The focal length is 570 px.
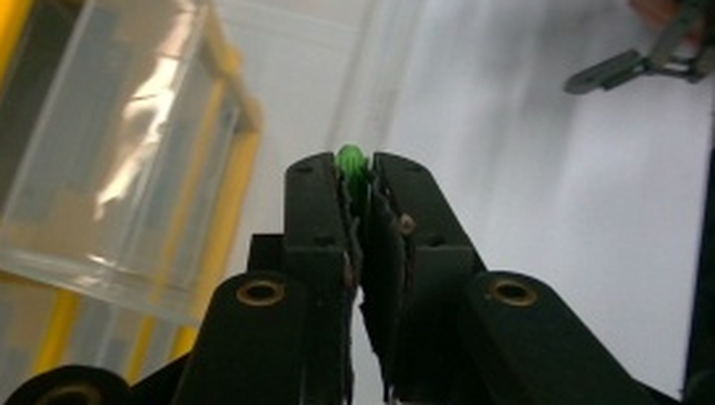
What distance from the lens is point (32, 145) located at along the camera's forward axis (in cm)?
12.7

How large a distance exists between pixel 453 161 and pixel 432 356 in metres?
0.36

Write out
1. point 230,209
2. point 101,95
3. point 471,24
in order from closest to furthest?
point 101,95, point 230,209, point 471,24

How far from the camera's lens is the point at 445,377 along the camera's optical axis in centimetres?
8.4

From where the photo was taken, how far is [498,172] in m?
0.43

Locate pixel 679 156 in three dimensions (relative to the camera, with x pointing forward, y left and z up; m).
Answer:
(0.440, -0.233, 0.034)

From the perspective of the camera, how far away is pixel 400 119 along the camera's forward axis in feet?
1.43

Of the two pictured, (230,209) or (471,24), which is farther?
(471,24)

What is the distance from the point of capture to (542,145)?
0.44 meters

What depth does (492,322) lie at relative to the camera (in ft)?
0.22

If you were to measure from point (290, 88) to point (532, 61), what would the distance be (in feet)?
0.61

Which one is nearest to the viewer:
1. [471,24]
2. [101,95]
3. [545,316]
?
[545,316]

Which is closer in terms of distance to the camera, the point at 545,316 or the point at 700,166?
the point at 545,316

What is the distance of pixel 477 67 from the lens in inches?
17.61

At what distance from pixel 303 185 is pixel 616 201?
38.5cm

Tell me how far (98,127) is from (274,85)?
287 millimetres

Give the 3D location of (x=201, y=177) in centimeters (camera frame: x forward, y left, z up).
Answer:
(31.1, 8.8, 1.4)

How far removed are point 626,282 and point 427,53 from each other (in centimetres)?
21.9

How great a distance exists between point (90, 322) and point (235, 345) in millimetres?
174

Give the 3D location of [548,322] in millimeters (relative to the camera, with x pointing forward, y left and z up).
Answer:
(69, -22, -14)

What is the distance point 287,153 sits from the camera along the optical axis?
16.86 inches

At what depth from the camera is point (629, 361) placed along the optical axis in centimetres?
41.0

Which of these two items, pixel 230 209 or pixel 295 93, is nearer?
pixel 230 209
